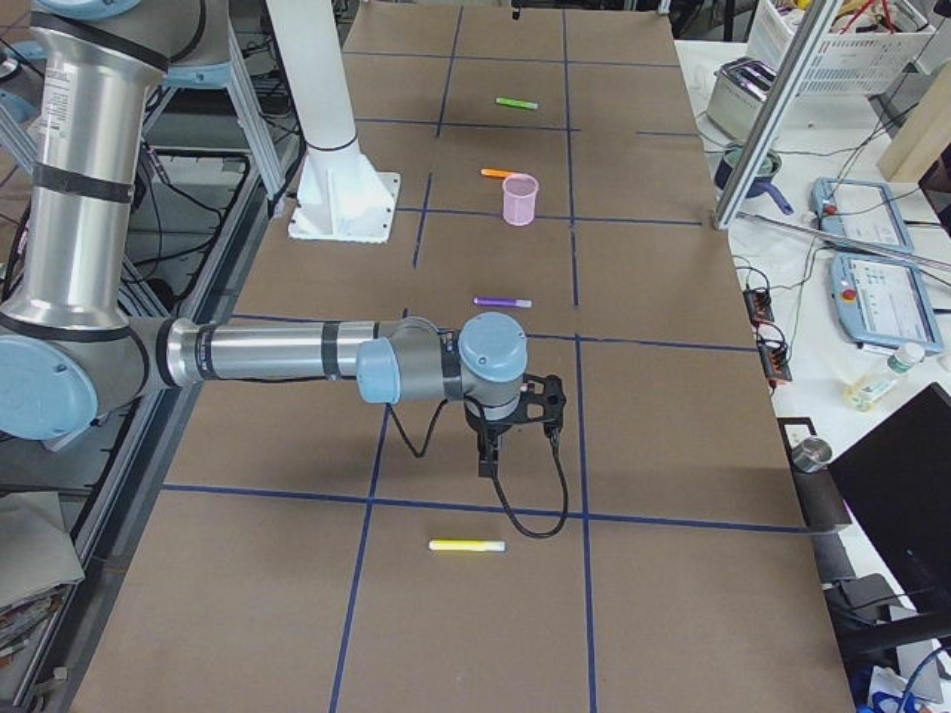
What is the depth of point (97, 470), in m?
1.83
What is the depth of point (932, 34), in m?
1.82
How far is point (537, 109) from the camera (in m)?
1.77
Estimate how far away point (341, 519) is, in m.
1.00
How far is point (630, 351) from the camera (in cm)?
122.5
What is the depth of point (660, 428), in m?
1.11
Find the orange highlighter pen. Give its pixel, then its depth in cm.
(485, 171), 157.3 cm
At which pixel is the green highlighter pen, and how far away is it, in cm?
(507, 101), 177.8 cm
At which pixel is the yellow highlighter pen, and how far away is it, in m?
(479, 545), 0.970 m
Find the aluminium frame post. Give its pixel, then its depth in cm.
(816, 24), 101.8 cm
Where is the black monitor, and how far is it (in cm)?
(895, 476), 85.7 cm
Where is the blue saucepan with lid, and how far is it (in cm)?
(761, 181), 161.5 cm
